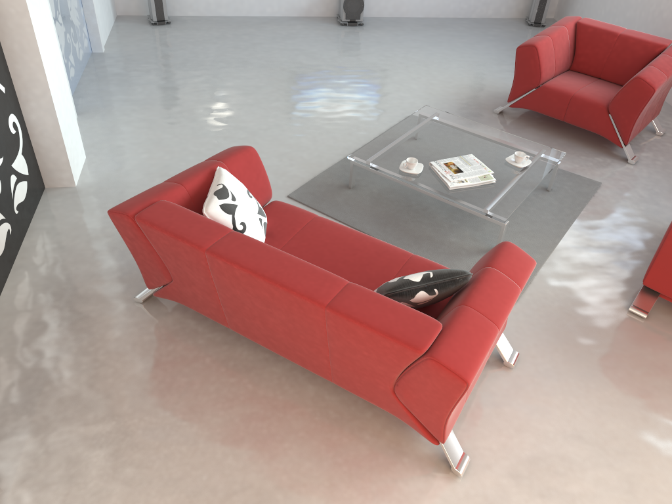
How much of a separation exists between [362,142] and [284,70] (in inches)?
62.2

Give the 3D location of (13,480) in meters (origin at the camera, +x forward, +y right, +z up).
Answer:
(2.37, -1.32, -0.93)

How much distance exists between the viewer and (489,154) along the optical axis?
4.11 metres

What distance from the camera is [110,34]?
6329 millimetres

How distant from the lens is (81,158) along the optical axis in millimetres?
4202

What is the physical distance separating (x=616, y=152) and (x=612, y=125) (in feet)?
0.96

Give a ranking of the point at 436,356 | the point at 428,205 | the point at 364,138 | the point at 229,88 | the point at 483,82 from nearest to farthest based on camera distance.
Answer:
1. the point at 436,356
2. the point at 428,205
3. the point at 364,138
4. the point at 229,88
5. the point at 483,82

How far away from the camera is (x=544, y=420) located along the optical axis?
2.74m

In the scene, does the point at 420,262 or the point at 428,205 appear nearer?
the point at 420,262

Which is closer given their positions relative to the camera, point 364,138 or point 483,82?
point 364,138

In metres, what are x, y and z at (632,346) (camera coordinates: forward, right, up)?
(3.14, 1.60, -0.51)

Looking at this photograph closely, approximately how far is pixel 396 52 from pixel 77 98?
10.8 feet

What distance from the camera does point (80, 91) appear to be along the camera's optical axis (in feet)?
17.0

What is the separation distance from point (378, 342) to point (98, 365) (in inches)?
59.2

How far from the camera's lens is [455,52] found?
647 cm

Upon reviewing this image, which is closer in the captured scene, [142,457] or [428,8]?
[142,457]

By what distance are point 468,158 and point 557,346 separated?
146 cm

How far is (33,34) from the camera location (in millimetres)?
3373

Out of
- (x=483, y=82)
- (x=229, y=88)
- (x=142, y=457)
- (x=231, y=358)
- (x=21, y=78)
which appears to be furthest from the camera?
(x=483, y=82)

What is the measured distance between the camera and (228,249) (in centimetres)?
244

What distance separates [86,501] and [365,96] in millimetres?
4171

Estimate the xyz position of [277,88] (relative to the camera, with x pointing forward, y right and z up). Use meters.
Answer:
(5.47, -0.55, 1.53)

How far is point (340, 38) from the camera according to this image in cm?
663
